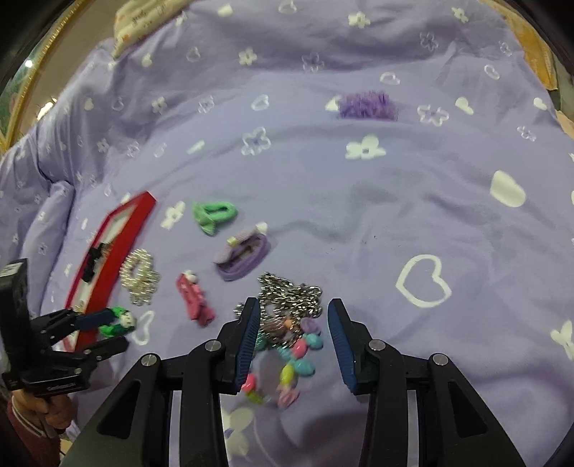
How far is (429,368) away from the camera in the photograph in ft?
0.204

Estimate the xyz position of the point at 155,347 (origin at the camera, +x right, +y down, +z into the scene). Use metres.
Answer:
(-0.121, 0.091, 0.156)

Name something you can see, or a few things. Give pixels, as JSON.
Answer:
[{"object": "bead-and-chain necklace", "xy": [287, 316]}]

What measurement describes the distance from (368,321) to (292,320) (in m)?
0.048

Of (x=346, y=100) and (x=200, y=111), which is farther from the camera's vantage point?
(x=200, y=111)

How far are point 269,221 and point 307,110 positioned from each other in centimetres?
21.7

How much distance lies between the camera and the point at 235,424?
99 mm

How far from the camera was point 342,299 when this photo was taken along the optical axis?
5.27 inches

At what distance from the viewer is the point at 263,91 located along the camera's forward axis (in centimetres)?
35.0

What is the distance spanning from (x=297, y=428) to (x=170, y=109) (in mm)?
609

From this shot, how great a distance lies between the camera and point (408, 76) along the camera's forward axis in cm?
27.1

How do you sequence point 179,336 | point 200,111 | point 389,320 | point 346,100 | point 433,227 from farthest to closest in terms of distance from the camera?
point 200,111
point 346,100
point 179,336
point 433,227
point 389,320

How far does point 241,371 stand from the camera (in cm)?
7.1

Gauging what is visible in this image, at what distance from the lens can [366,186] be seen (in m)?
0.176

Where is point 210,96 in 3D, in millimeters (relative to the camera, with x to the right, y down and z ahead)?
(-181, -335, 385)

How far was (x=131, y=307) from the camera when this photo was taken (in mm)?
199

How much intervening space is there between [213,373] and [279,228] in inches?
5.34

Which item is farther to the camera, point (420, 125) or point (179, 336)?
point (420, 125)
